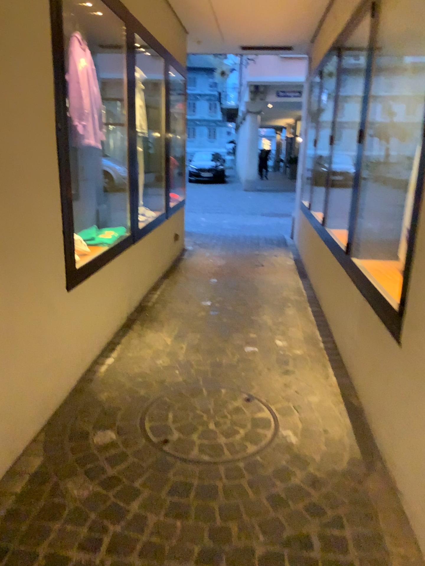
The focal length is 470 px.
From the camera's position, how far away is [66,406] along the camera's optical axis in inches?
91.7

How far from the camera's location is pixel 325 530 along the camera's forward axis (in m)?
1.59

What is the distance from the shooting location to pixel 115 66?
3.31 metres

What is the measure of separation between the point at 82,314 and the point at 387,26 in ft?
7.66

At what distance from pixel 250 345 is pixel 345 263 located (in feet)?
2.96

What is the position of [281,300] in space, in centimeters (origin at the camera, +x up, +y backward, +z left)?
(-20, -398, -59)

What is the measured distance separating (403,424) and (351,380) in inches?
28.9

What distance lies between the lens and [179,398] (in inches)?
95.9

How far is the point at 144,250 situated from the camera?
3986 millimetres

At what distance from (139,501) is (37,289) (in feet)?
3.21

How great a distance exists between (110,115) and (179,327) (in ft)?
5.30

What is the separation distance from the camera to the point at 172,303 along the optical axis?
394 centimetres

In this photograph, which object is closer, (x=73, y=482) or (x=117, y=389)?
(x=73, y=482)

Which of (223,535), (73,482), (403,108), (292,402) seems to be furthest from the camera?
(403,108)

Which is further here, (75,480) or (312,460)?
(312,460)

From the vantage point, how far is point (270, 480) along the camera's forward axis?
6.02 ft

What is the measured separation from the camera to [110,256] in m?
3.16

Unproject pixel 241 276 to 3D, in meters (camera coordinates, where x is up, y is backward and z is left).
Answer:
(0.00, -4.66, -0.29)

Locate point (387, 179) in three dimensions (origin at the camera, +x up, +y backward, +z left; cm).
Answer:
(58, -279, -104)

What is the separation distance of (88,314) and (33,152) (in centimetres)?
109

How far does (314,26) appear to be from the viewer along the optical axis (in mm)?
4742

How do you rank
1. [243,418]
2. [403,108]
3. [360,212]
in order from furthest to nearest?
[360,212] → [403,108] → [243,418]

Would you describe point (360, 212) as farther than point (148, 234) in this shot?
No
